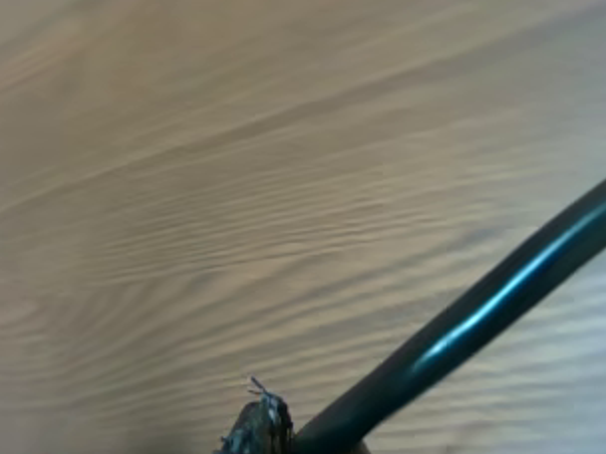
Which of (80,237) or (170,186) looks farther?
(80,237)

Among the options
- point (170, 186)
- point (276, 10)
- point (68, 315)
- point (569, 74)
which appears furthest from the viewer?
point (68, 315)

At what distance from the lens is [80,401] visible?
18.27 inches

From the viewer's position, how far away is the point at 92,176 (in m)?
0.504

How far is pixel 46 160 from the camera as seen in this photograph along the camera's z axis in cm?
54.8

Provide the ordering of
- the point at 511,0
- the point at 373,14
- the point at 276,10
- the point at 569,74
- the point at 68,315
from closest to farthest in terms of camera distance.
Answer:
the point at 569,74 → the point at 511,0 → the point at 373,14 → the point at 276,10 → the point at 68,315

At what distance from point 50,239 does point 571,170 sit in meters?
0.400

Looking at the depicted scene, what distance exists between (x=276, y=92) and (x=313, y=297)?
0.133m

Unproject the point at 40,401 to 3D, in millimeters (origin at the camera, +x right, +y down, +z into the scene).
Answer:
(-197, 131, 493)

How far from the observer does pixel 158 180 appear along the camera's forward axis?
456mm

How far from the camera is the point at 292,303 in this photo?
14.53 inches

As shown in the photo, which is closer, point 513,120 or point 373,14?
point 513,120

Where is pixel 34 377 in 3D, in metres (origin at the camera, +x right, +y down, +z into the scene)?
(-0.205, 0.115, 0.502)

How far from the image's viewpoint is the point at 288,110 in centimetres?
39.5

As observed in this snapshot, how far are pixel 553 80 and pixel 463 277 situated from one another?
0.337ft

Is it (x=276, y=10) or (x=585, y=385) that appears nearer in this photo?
(x=585, y=385)

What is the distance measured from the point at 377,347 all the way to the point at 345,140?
0.382 feet

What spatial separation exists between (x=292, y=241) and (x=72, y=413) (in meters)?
0.221

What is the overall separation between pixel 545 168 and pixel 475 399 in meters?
0.111

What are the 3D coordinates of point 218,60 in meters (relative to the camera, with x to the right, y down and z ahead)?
(-0.058, -0.114, 0.441)

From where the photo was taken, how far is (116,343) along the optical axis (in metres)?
0.453

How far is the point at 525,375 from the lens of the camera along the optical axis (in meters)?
0.287

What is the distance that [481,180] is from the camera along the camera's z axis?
31.4 cm
